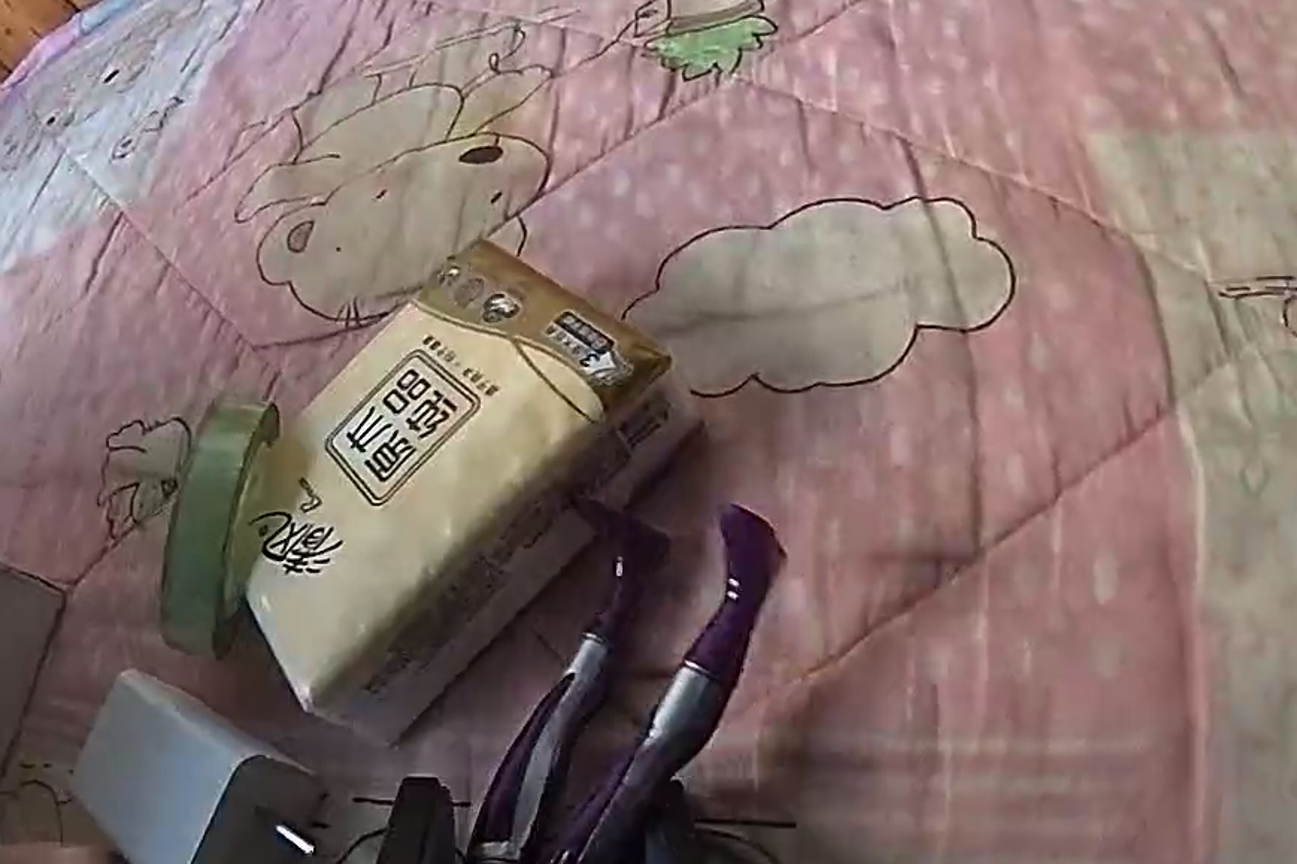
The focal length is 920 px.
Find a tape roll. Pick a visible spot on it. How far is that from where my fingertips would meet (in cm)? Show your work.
Where the fingertips would meet: at (545, 823), depth ≈ 12.9 cm
Tape roll: at (203, 585), depth ≈ 14.6 cm
Forward = object depth - fingertip depth = 14.6 - 12.9 = 1.7 cm
Right of the fingertips ≈ -5.7 cm
Down from the fingertips ≈ -3.4 cm
Straight-line distance = √(forward² + right² + down²) = √(1.7² + (-5.7)² + (-3.4)²) = 6.9 cm
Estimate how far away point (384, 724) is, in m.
0.142
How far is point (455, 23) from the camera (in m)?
0.245
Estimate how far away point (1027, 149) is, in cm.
14.0
